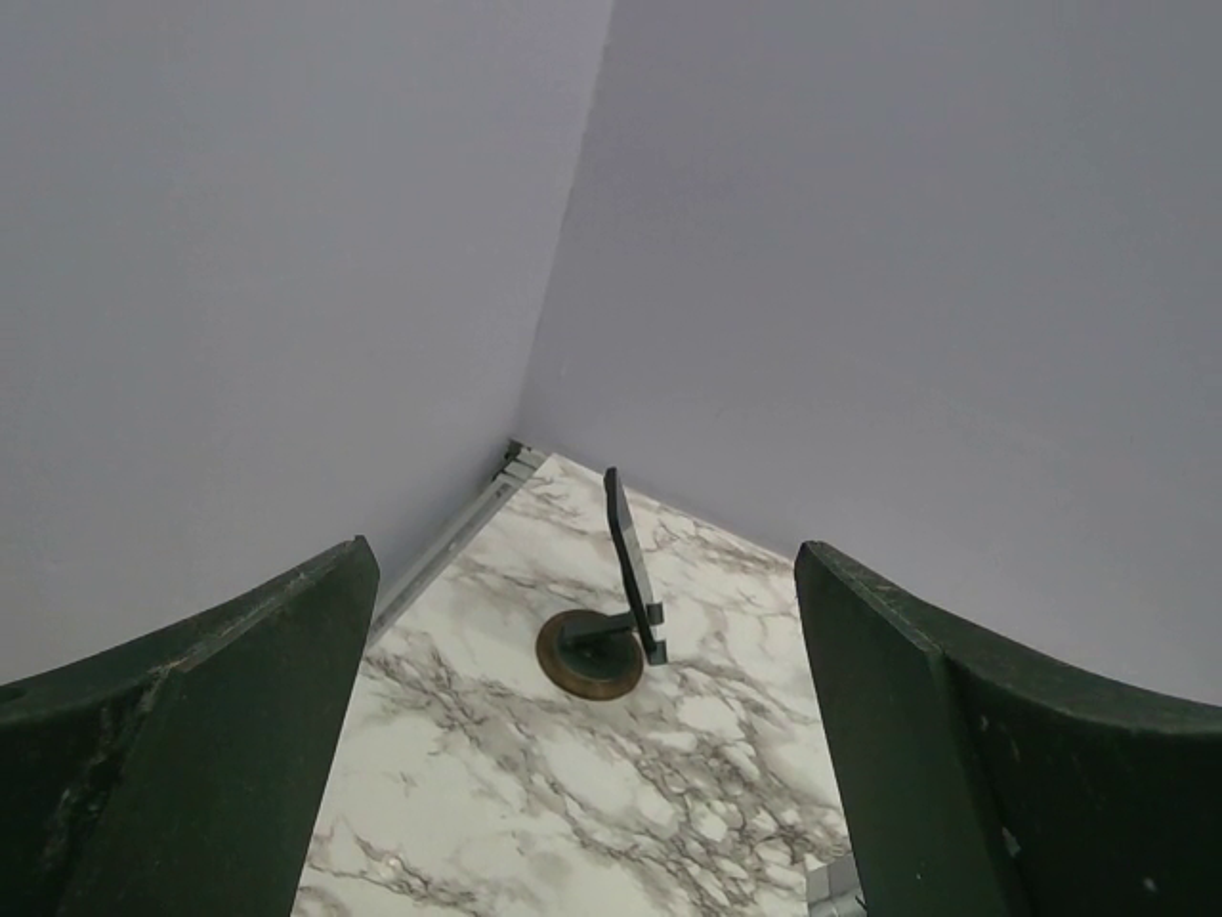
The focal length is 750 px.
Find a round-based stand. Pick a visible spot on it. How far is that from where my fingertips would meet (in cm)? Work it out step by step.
Where the fingertips would meet: at (584, 562), depth ≈ 14.9 cm
Round-based stand: at (596, 669), depth ≈ 61.7 cm
Forward = object depth - fingertip depth = 61.7 - 14.9 = 46.8 cm
Right of the fingertips ≈ -1.0 cm
Down from the fingertips ≈ 14.8 cm
Distance = sqrt(forward^2 + right^2 + down^2) = sqrt(46.8^2 + (-1.0)^2 + 14.8^2) = 49.1 cm
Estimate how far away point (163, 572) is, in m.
0.391
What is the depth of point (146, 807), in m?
0.078
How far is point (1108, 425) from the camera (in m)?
0.661
